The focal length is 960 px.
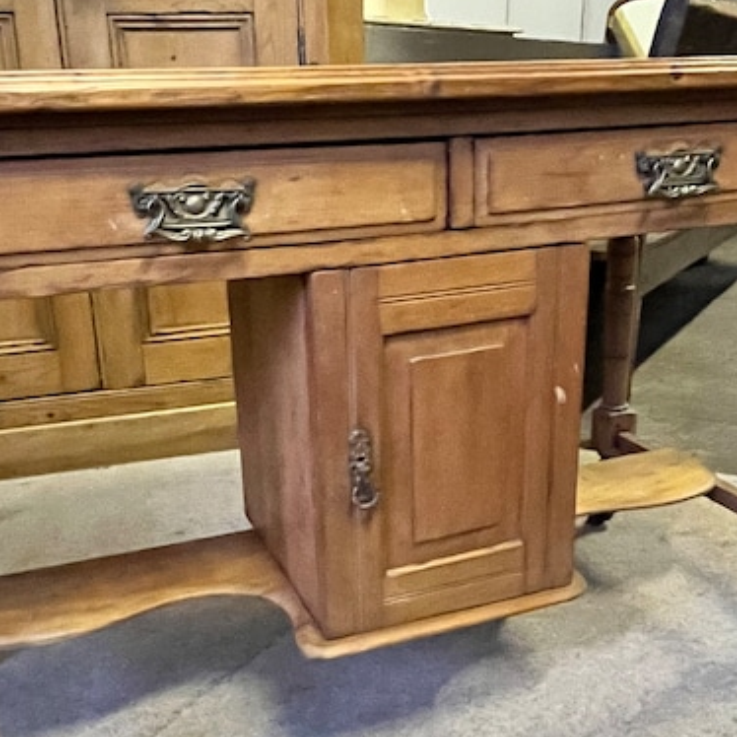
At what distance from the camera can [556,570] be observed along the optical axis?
1.14m

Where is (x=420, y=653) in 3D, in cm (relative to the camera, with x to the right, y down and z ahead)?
(7, 40, 135)

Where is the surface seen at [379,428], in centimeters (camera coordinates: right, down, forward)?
(1, 6, 100)

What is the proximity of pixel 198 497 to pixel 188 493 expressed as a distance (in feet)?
0.10

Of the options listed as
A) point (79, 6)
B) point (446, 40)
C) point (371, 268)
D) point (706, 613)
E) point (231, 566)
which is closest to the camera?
point (371, 268)

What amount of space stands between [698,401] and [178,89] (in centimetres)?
190

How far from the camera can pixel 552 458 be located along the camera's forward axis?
1.10 m

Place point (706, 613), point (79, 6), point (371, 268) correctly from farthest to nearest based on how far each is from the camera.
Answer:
1. point (79, 6)
2. point (706, 613)
3. point (371, 268)

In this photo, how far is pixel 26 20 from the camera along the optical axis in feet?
5.73

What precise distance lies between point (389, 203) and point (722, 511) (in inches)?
43.2

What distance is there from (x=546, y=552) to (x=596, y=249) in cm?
112

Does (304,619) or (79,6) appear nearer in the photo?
(304,619)

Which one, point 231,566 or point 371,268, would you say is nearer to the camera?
point 371,268

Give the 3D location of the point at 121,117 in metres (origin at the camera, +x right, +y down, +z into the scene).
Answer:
(-0.21, -0.21, 0.82)

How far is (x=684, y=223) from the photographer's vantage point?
1.11 metres

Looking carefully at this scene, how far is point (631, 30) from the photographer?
238 cm

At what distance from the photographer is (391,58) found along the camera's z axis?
89.6 inches

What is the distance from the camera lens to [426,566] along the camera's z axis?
107cm

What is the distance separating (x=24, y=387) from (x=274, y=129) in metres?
1.25

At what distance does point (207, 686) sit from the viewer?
129 cm

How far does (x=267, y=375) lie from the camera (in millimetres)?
1131

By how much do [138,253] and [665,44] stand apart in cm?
92

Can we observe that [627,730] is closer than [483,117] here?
No
